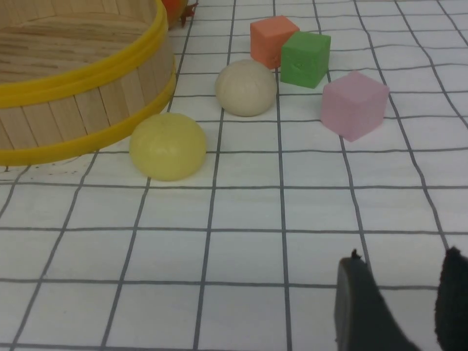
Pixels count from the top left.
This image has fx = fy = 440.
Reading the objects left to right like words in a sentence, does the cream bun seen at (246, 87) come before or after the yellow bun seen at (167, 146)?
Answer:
after
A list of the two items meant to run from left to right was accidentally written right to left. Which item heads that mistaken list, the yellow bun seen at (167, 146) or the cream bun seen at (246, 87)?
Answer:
the cream bun
